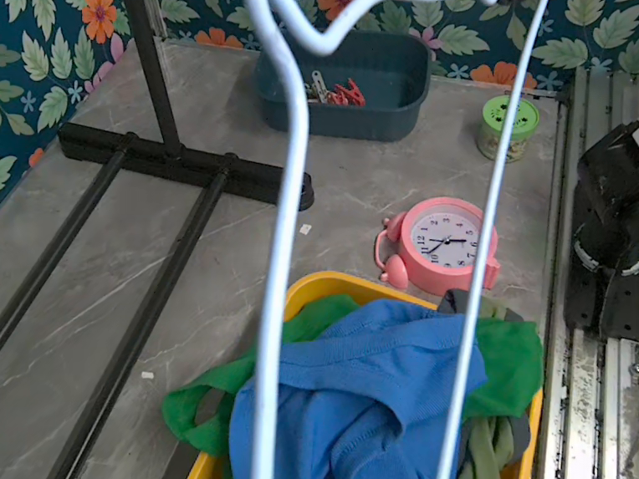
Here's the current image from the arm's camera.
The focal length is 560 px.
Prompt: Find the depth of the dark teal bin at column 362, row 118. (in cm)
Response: 77.9 centimetres

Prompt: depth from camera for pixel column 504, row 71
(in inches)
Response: 36.4 inches

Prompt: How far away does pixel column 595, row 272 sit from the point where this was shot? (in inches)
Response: 25.3 inches

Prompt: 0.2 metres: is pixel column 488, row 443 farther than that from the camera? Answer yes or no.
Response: yes

